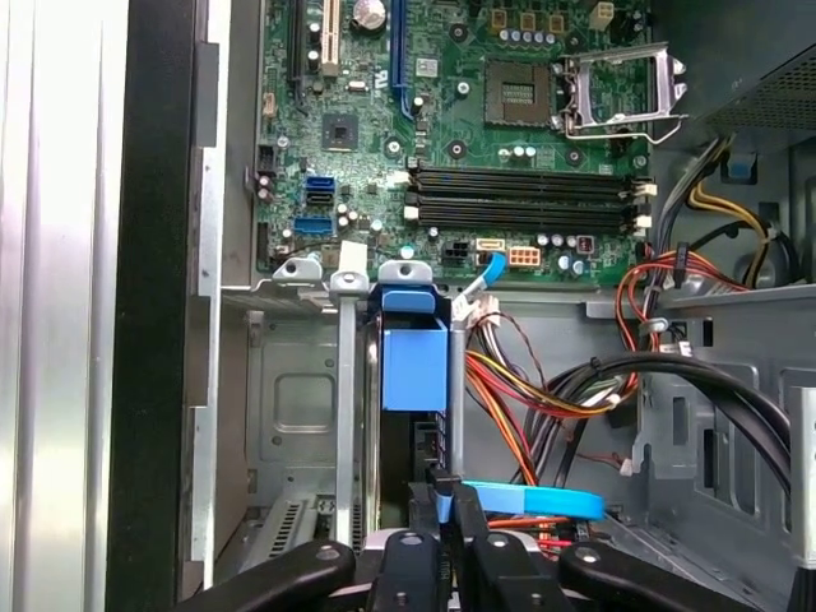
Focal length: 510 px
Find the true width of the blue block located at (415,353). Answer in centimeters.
Probably around 2.1 centimeters.
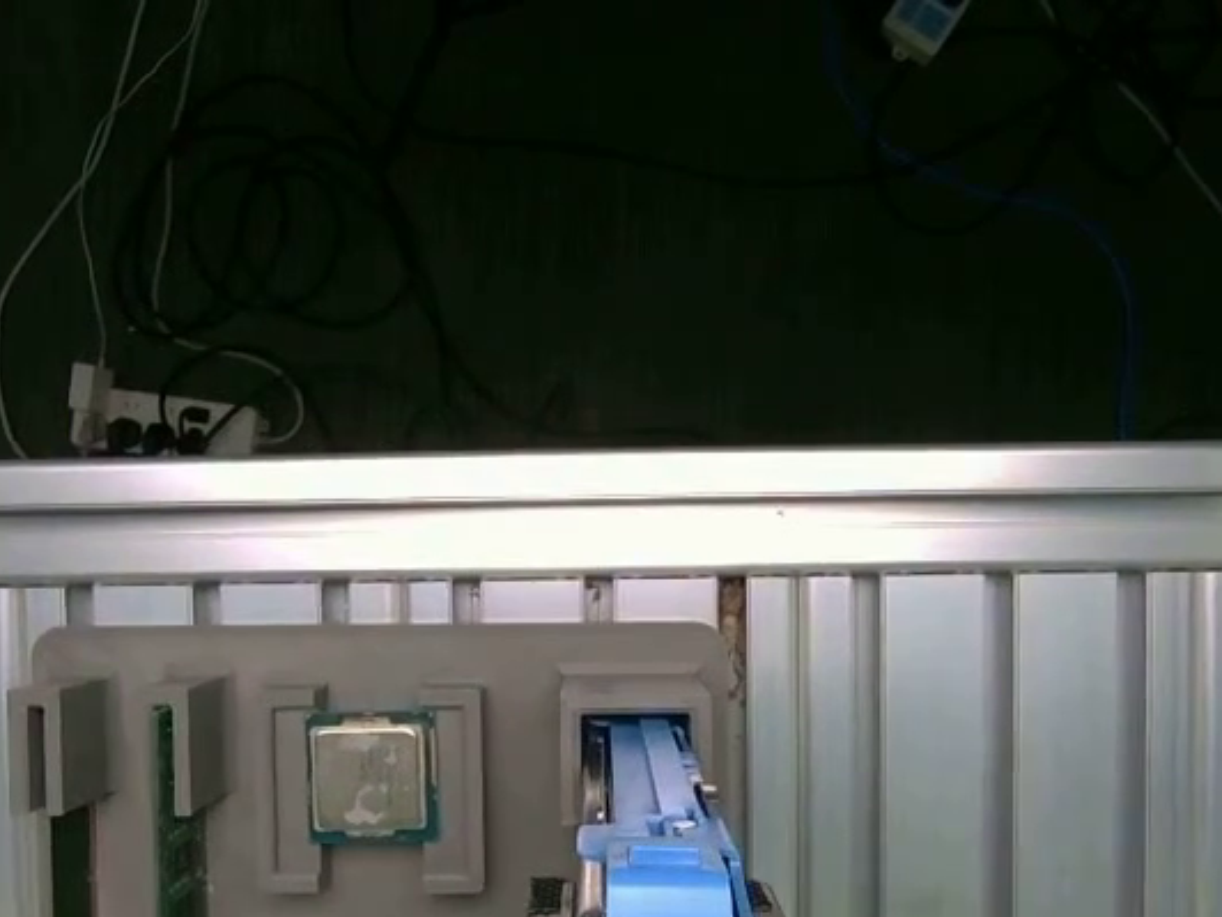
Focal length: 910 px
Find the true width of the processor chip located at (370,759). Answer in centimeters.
Probably around 3.5 centimeters.
